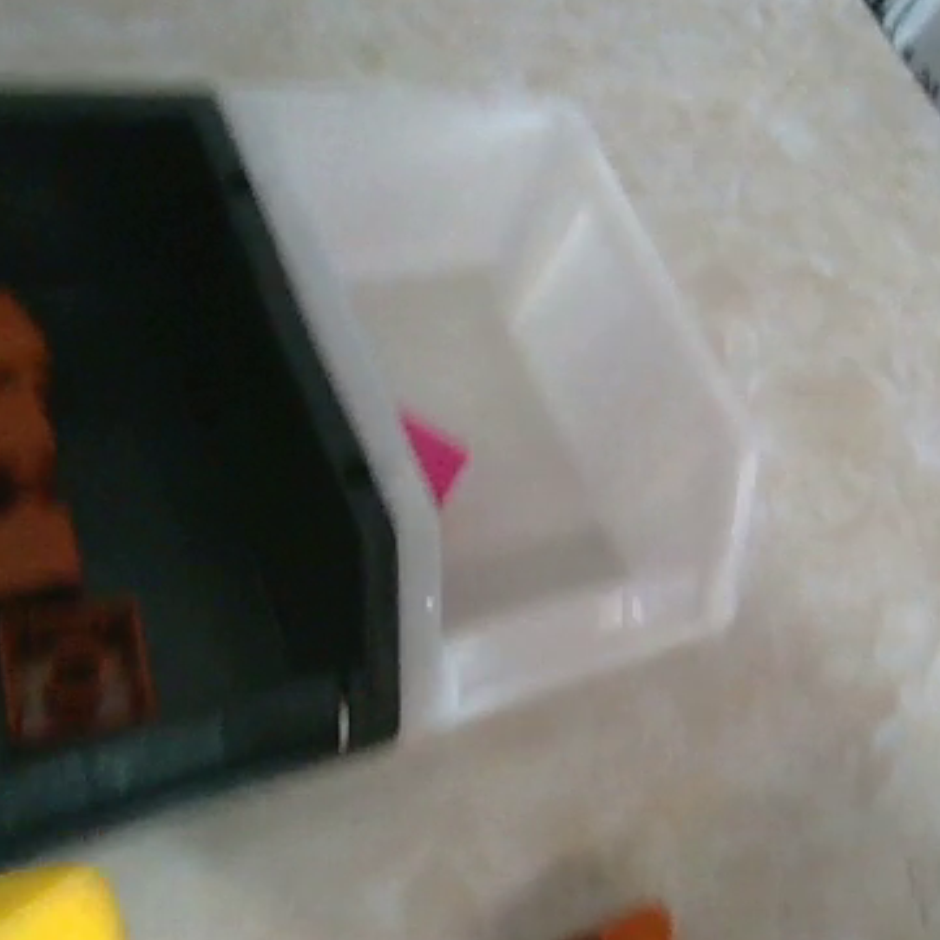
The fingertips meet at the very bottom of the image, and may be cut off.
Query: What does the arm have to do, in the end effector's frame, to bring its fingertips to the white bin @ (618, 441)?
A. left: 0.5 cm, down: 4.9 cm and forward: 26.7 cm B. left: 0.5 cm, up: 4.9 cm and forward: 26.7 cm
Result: A
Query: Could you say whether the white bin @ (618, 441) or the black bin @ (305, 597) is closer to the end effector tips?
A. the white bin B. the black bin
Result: B
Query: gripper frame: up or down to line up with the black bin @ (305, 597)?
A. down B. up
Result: A
